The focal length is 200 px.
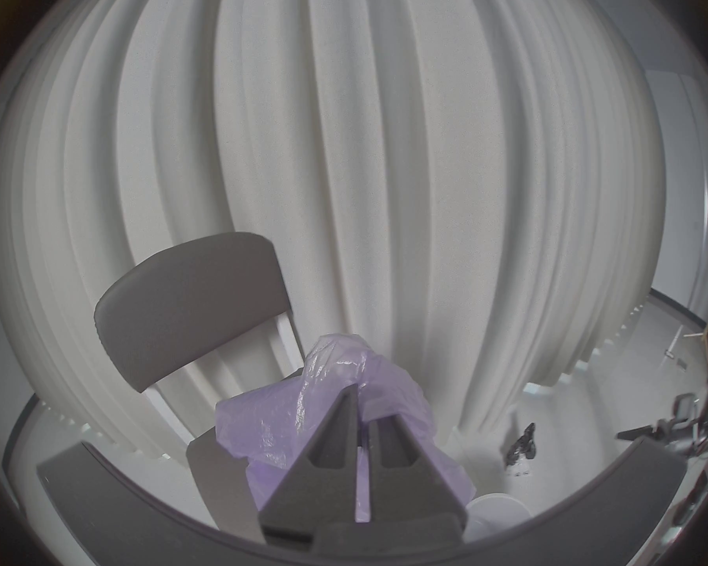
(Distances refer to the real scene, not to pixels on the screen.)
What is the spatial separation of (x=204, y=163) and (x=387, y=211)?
382 mm

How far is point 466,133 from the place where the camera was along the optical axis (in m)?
0.271

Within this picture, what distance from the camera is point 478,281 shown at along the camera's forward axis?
0.359m

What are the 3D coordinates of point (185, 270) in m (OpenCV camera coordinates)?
(-0.302, -0.022, 0.299)

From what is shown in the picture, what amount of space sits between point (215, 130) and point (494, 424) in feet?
4.047

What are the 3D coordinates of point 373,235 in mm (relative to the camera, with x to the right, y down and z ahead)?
(28, -71, 297)

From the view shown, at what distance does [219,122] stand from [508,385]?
3.287 ft

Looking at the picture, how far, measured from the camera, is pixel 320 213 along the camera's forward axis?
0.355 metres

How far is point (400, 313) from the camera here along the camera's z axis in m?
0.342

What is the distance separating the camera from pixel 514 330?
1.330ft

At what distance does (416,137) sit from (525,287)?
378 mm

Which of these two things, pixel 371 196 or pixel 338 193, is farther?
pixel 338 193

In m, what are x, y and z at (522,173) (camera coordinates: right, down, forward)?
(0.322, -0.211, 0.289)

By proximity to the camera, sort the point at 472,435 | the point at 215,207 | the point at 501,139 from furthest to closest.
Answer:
the point at 472,435 > the point at 215,207 > the point at 501,139

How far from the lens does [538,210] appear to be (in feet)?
0.960

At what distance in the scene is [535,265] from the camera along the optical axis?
1.113ft

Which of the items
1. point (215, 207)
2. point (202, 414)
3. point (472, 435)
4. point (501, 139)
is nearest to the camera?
point (501, 139)

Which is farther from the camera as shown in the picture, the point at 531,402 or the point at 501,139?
the point at 531,402

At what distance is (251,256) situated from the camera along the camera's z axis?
1.293 ft

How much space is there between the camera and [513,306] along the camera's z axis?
38.8 cm

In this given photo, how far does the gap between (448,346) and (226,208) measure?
0.600 metres

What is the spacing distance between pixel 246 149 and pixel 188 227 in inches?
7.52
